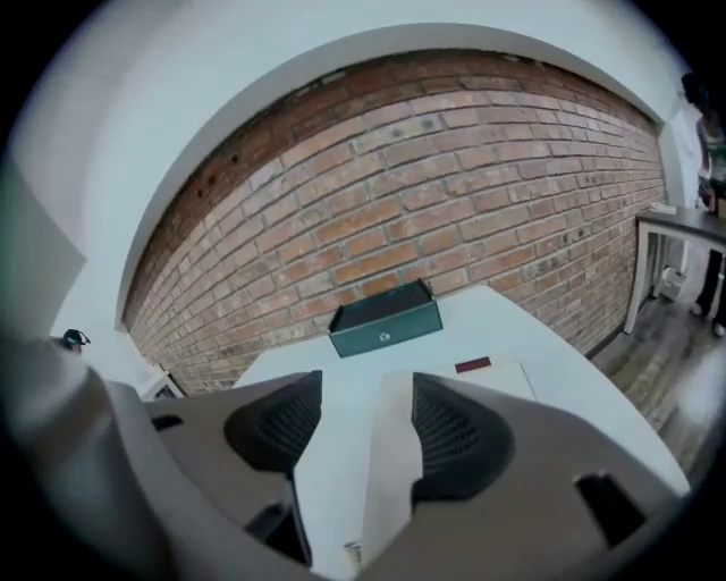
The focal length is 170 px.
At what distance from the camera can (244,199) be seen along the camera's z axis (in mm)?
425

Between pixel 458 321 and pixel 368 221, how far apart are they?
0.325 m

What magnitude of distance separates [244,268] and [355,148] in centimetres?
49.4

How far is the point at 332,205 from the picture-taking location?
16.39 inches

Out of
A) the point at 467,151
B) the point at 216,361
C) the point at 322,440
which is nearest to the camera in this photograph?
the point at 322,440

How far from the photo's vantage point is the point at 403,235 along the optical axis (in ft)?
1.395

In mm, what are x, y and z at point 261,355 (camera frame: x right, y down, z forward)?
(-395, 252, 580)

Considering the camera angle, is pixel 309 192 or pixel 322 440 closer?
pixel 322 440

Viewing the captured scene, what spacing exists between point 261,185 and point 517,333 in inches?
27.82

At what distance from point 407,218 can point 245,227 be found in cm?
48.2

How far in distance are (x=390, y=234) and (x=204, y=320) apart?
2.845ft

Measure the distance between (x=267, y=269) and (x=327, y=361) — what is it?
334 mm

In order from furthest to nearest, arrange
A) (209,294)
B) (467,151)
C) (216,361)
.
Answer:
1. (216,361)
2. (209,294)
3. (467,151)

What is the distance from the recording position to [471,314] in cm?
35.0

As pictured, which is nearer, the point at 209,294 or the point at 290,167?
the point at 290,167

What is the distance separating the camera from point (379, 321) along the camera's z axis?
355mm

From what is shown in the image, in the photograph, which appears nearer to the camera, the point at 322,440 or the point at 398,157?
the point at 322,440

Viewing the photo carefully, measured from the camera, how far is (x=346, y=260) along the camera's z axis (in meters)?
0.461

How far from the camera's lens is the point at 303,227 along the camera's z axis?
17.39 inches

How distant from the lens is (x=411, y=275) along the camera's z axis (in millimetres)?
457

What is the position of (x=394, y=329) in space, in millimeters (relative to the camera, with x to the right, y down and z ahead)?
(64, 84, 357)

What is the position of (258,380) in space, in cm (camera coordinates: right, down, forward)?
(-31.7, 27.1, 43.1)

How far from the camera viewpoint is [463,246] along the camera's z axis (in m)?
0.418
